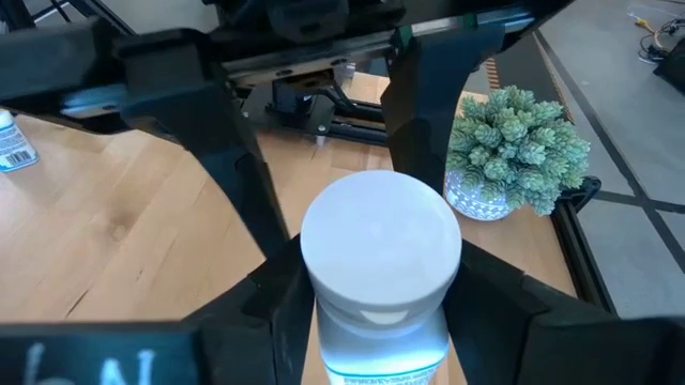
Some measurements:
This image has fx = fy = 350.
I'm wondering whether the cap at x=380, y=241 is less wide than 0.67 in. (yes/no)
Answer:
no
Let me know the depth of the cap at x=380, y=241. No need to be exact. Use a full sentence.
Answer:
In this image, the depth of the cap at x=380, y=241 is roughly 3 in.
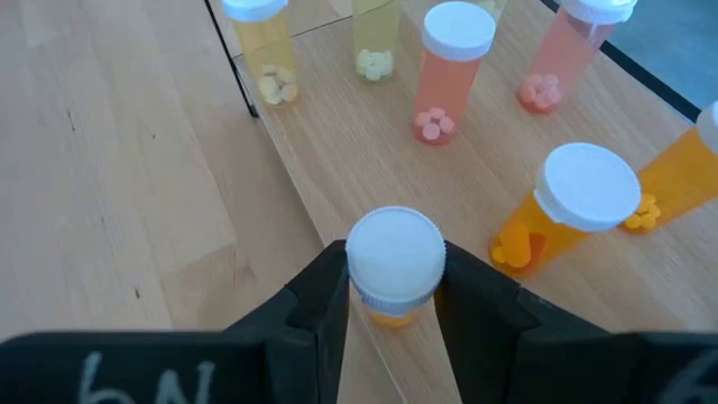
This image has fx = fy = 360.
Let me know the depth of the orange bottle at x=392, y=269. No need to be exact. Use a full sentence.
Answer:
In this image, the depth of the orange bottle at x=392, y=269 is roughly 4 in.
